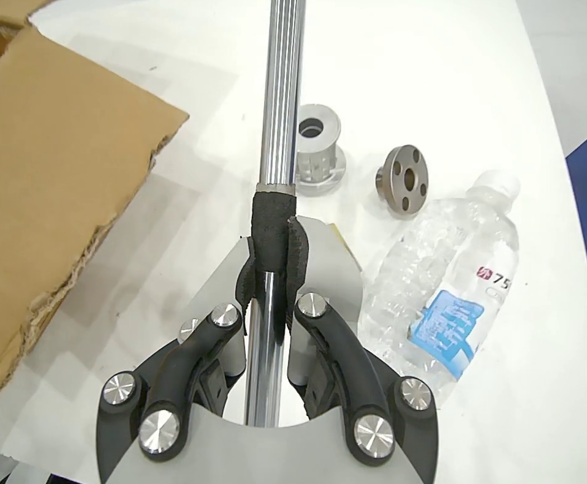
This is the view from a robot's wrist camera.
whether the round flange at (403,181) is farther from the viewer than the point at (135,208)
No
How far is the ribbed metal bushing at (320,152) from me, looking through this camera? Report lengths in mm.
221 mm
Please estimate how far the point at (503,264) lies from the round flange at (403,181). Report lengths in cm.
9.5 cm
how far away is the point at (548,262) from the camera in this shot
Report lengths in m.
0.235 m
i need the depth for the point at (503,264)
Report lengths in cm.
18.0 cm
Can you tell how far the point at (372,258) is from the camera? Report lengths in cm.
25.1 cm
